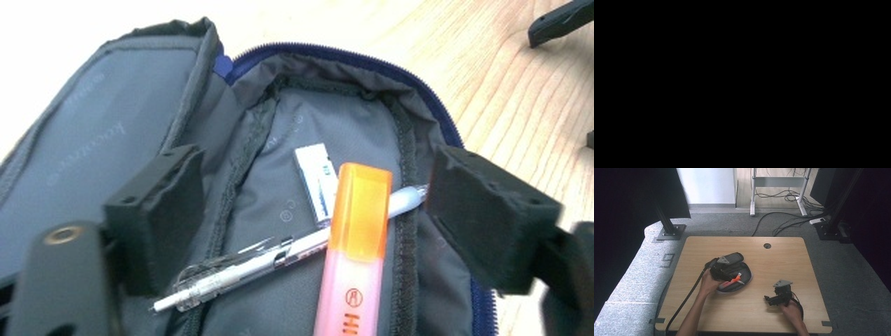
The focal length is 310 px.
The orange highlighter at (357,245) lies at a distance from the open pencil case at (140,126) of about 11.5 cm.
Of the orange highlighter at (357,245) and pixel (238,41), the more remote from the camera is pixel (238,41).
Given pixel (271,68) and the open pencil case at (140,126), the farther one from the lens is pixel (271,68).
Checking pixel (479,146) against pixel (431,267), the one with less depth is pixel (431,267).
